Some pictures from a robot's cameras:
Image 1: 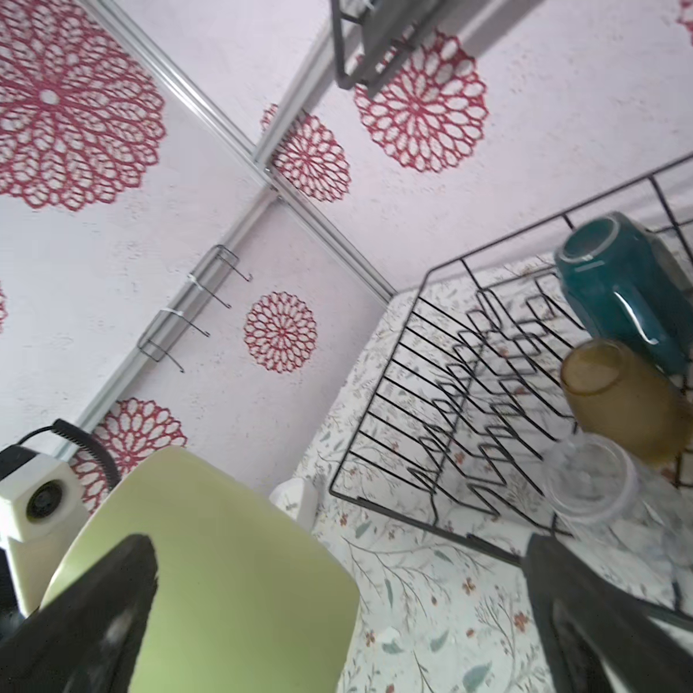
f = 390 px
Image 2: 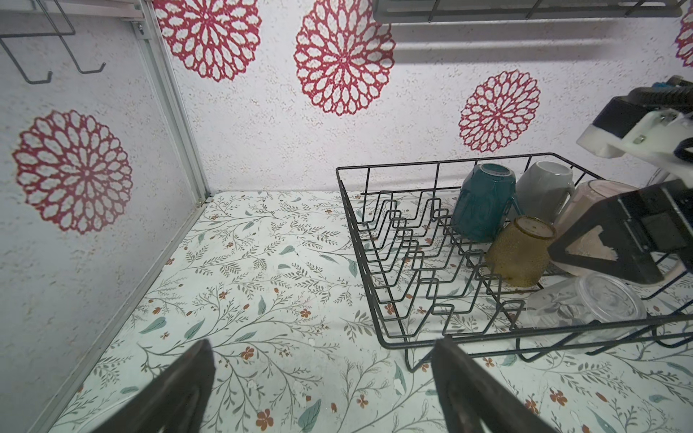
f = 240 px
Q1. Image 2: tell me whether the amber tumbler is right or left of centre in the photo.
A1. Right.

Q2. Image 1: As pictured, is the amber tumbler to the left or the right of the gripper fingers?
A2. Right.

